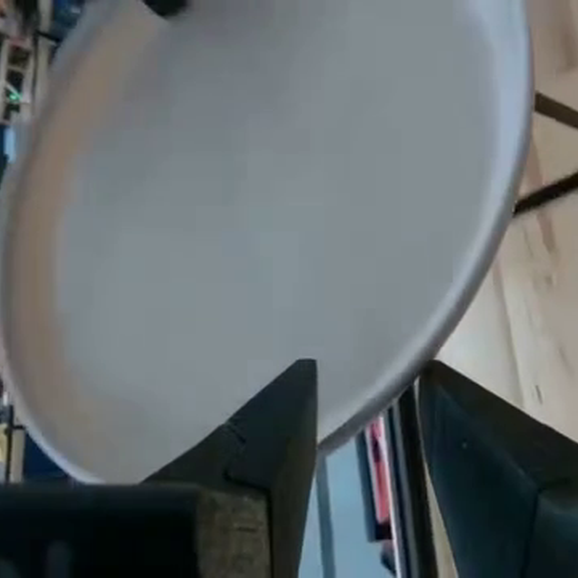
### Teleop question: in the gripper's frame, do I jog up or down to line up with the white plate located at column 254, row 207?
Go up.

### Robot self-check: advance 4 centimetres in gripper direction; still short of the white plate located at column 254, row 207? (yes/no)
yes

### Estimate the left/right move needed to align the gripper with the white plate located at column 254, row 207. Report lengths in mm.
About 33 millimetres to the left, I think.

